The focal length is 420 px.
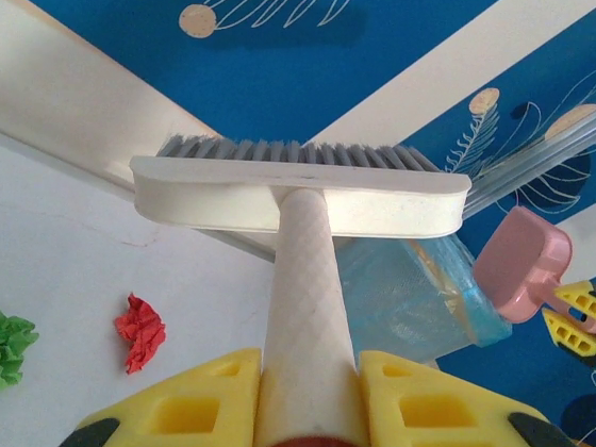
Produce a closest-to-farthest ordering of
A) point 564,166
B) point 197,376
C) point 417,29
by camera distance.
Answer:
1. point 197,376
2. point 417,29
3. point 564,166

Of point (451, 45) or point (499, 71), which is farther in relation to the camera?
point (499, 71)

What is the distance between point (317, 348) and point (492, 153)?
0.77 m

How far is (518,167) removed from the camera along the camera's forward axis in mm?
789

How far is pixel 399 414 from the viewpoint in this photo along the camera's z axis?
0.07 m

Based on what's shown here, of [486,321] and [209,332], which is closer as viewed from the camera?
[209,332]

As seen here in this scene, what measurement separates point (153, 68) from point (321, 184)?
0.34 meters

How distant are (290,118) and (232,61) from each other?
4.59 inches

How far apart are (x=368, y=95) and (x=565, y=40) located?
0.30 meters

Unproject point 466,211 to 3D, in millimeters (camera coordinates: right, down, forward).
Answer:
(340, -25, 835)

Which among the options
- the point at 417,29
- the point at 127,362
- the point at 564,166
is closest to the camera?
the point at 127,362

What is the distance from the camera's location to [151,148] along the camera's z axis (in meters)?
0.52

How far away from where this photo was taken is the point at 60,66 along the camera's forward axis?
402 mm

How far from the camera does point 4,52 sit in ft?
1.24

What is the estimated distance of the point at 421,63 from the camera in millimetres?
534

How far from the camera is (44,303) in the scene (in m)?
0.36

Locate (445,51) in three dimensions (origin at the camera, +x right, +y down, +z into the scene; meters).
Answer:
(0.191, -0.223, 0.531)

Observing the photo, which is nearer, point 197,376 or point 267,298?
point 197,376

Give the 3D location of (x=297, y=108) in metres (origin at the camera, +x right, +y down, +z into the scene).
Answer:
(-0.001, -0.148, 0.533)

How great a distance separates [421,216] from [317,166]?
0.05 meters

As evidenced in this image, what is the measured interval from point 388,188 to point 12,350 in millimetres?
278

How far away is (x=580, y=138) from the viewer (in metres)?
0.75

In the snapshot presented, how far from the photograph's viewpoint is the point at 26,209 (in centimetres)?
39.3
